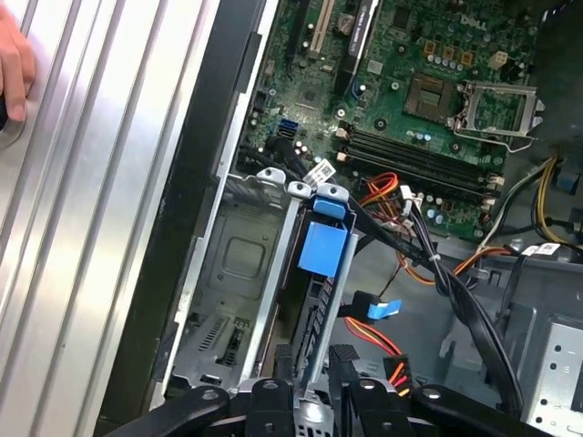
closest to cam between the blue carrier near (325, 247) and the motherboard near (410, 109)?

The blue carrier is closer to the camera.

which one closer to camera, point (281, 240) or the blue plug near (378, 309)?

Should be the blue plug near (378, 309).

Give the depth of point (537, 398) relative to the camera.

19.4 centimeters or so.

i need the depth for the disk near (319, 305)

Its depth is about 19.9 centimeters.

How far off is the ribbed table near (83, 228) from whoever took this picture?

Roughly 34.7 centimeters from the viewpoint.

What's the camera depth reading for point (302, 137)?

It's roughly 33.5 centimeters from the lens.

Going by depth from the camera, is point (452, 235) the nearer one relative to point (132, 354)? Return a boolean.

False

